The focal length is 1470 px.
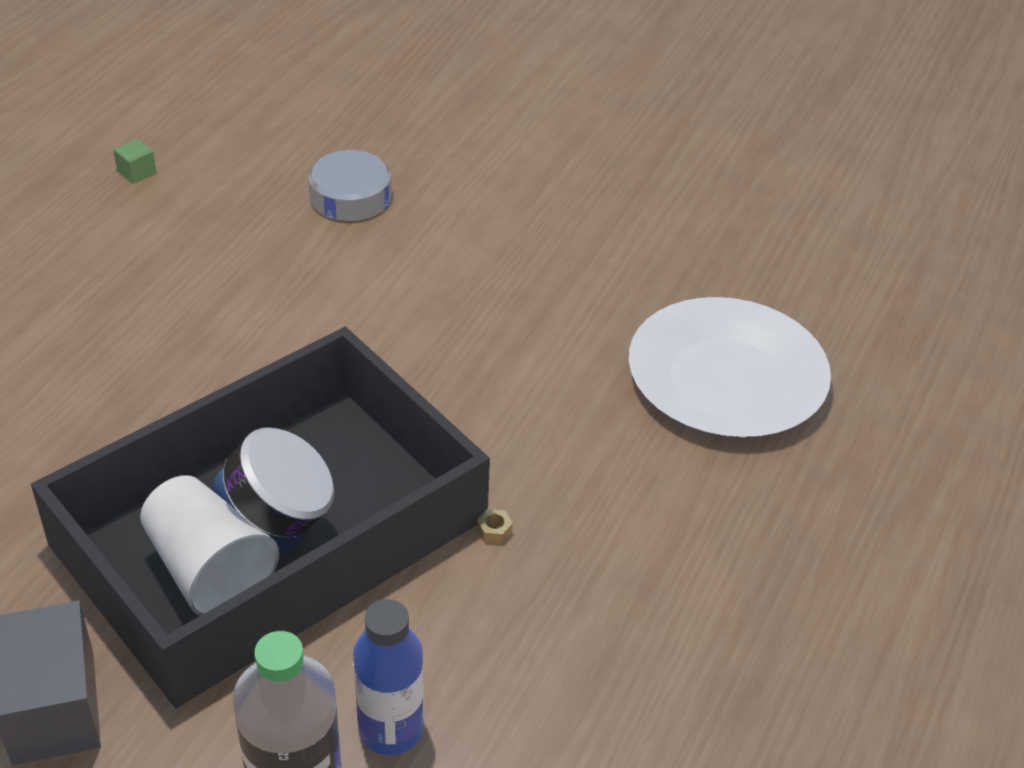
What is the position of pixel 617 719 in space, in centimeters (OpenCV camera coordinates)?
(7.9, 25.1, 110.1)

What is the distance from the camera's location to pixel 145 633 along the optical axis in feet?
3.480

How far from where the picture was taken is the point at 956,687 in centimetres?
113.3

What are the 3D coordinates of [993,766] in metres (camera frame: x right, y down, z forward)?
(0.355, 0.282, 1.084)

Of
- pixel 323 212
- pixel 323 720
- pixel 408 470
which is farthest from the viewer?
pixel 323 212

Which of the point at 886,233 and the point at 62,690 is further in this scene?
the point at 886,233

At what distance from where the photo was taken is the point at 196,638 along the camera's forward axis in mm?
1060

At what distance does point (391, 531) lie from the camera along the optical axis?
1.150m

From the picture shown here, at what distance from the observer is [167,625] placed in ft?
3.751

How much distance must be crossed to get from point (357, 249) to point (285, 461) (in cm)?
39.1

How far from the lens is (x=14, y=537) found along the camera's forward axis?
1.204 m

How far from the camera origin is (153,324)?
1394 mm

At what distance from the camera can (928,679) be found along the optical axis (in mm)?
1137

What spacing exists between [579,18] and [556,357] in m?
0.616

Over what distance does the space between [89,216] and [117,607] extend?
0.550 m

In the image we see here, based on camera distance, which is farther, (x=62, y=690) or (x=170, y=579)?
(x=170, y=579)

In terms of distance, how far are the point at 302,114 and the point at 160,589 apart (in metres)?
0.673
